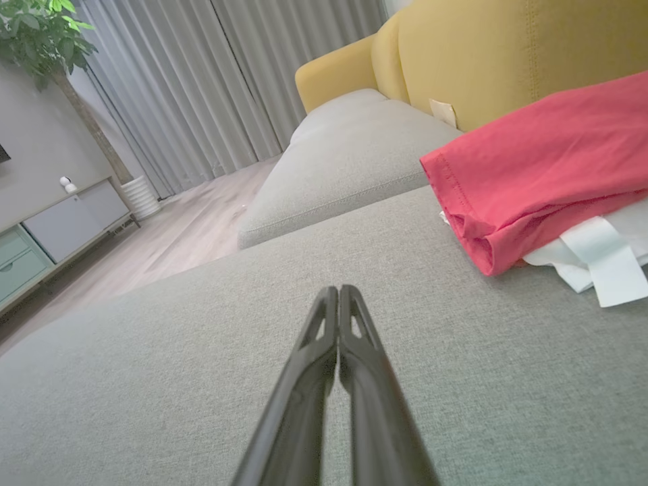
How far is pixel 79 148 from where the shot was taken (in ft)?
10.269

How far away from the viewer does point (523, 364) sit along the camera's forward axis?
0.564 feet

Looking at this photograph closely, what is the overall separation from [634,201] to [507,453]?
18.1 centimetres

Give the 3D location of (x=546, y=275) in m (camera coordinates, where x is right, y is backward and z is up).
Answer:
(0.150, -0.217, -0.022)

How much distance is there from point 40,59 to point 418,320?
146.12 inches

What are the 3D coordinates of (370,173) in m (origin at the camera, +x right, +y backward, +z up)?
(0.095, -0.677, 0.138)

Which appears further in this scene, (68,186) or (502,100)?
(68,186)

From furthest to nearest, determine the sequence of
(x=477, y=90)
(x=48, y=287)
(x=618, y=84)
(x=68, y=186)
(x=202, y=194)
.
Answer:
(x=202, y=194)
(x=68, y=186)
(x=48, y=287)
(x=477, y=90)
(x=618, y=84)

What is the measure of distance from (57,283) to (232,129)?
2.263m

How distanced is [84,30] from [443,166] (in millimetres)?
4399

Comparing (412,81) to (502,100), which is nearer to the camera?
(502,100)

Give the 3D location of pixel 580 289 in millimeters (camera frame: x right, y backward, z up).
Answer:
(158, -195, -28)

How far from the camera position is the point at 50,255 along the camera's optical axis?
2169mm

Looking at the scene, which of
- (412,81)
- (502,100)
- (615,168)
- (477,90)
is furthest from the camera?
(412,81)

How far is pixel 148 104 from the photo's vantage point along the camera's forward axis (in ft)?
12.168

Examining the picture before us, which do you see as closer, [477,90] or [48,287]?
[477,90]

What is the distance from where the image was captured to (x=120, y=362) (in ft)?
1.055

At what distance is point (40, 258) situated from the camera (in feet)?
6.904

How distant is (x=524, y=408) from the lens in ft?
0.504

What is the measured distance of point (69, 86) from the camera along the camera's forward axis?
115.95 inches

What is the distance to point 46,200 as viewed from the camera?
263.7cm

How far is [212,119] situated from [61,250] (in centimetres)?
212.3

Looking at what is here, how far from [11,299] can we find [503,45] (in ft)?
8.272
